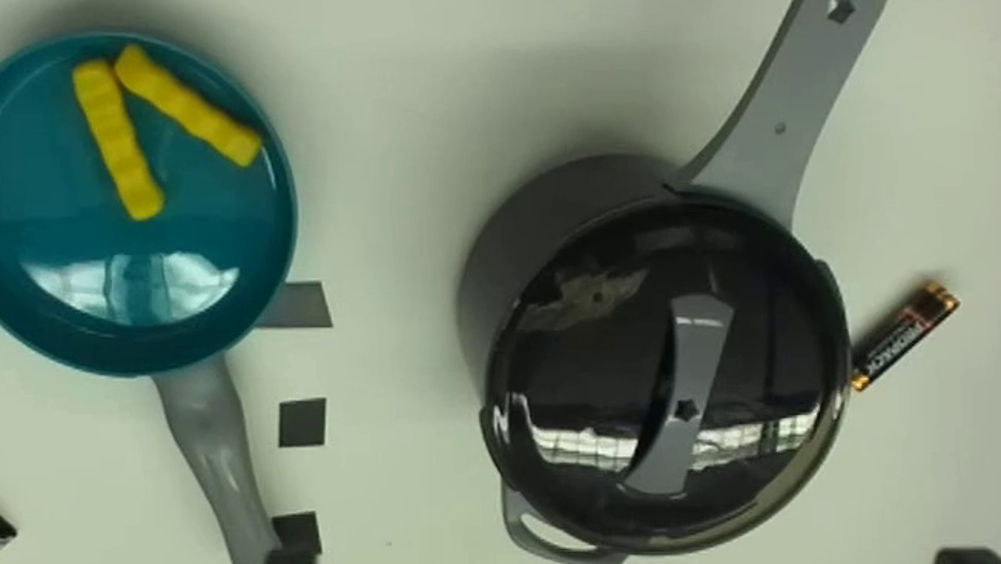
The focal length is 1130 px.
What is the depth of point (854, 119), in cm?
40.3
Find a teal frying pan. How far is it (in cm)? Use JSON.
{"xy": [42, 225], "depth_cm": 38.5}
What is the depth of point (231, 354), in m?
0.419
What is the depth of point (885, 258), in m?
0.429
